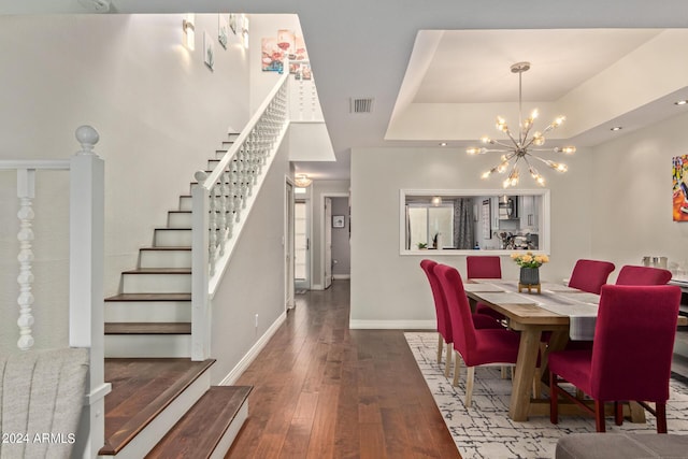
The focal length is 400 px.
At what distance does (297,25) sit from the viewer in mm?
7035

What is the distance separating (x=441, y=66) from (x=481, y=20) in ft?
5.88

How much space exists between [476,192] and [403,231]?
1151mm

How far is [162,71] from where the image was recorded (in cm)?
396

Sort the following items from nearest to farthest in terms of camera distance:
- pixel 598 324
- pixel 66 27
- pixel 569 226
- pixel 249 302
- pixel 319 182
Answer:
pixel 598 324 → pixel 66 27 → pixel 249 302 → pixel 569 226 → pixel 319 182

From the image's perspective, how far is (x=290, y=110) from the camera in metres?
6.31

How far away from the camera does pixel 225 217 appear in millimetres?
3410

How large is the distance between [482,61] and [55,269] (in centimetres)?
392

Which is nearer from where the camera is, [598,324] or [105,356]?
[598,324]

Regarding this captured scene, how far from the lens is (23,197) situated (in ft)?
4.96

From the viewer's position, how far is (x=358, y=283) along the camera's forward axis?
5.51m

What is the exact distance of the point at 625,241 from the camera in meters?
4.78

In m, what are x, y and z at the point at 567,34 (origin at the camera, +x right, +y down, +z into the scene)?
(1.89, -1.65, 3.34)

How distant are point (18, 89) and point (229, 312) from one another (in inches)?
79.8

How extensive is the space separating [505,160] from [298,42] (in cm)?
470

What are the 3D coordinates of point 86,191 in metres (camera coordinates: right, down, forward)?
(-0.97, -0.14, 1.49)

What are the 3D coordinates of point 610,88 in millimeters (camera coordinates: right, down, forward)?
(2779, -1471, 4129)

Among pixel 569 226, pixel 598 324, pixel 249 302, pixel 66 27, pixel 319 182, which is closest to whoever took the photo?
pixel 598 324

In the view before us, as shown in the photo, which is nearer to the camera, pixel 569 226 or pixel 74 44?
pixel 74 44

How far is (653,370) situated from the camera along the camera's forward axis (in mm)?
2232

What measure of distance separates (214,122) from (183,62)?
999 mm

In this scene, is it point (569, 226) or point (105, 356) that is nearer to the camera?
point (105, 356)

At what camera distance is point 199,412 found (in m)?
2.35
